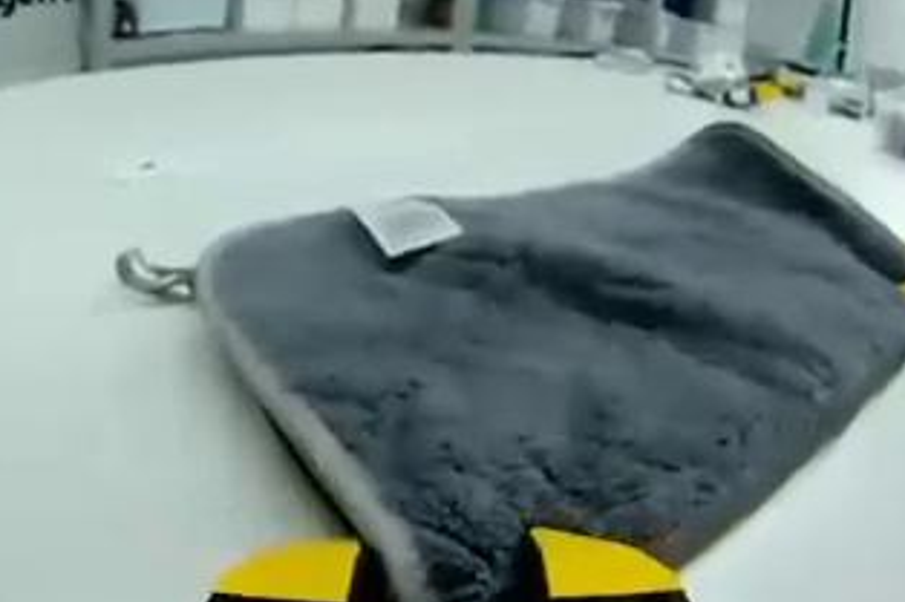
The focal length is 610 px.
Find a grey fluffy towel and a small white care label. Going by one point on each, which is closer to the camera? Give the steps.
Grey fluffy towel: pixel (629, 349), depth ≈ 17.7 cm
Small white care label: pixel (404, 226), depth ≈ 21.7 cm
Depths: 17.7 < 21.7
Closer: grey fluffy towel
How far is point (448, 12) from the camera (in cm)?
311.7
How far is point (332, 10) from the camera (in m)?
2.456
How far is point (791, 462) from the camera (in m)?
0.153
